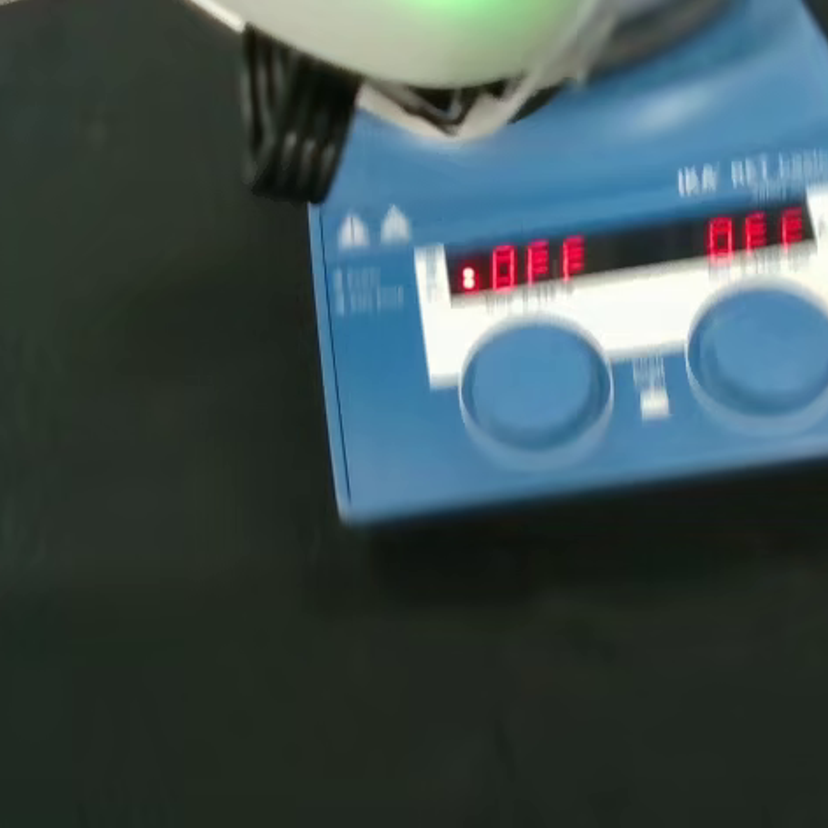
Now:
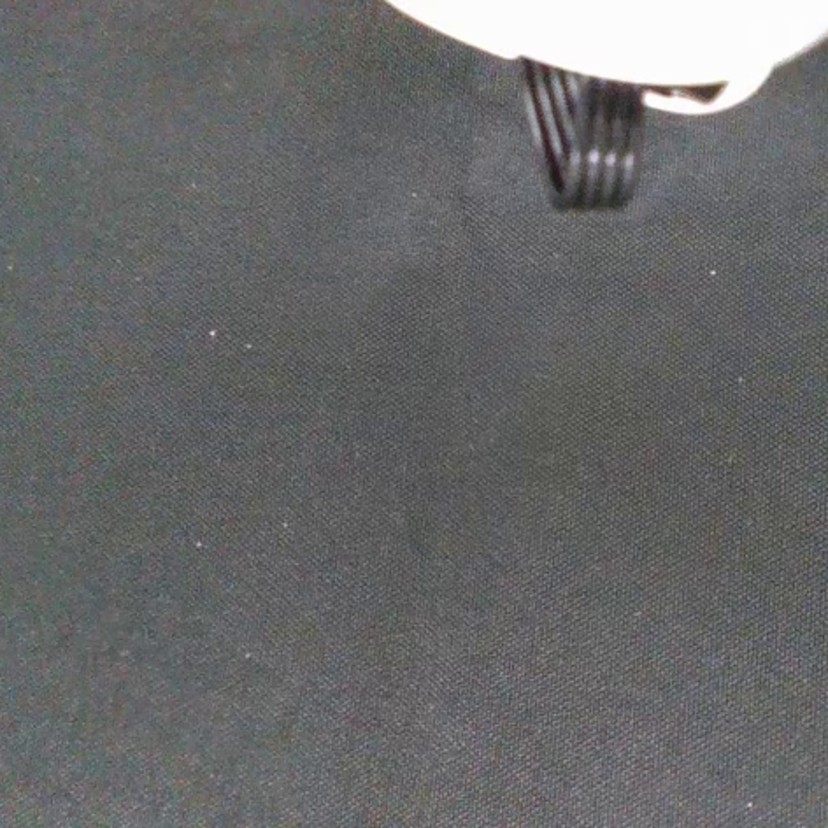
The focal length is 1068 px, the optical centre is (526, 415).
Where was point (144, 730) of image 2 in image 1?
out of view
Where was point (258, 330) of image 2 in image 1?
out of view
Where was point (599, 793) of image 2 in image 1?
out of view
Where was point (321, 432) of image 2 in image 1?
out of view
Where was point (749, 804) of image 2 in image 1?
out of view
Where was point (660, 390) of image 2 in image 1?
out of view
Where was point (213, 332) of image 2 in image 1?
out of view
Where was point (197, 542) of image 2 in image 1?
out of view
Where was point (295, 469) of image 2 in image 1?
out of view
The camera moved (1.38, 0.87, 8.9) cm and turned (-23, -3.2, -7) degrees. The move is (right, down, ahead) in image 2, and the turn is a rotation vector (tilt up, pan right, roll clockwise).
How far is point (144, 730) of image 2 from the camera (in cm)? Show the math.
In image 1: out of view, so can't triangulate
Depth by eye ≈ 18.1 cm
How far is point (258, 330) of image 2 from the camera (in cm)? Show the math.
In image 1: out of view, so can't triangulate
Depth by eye ≈ 19.3 cm
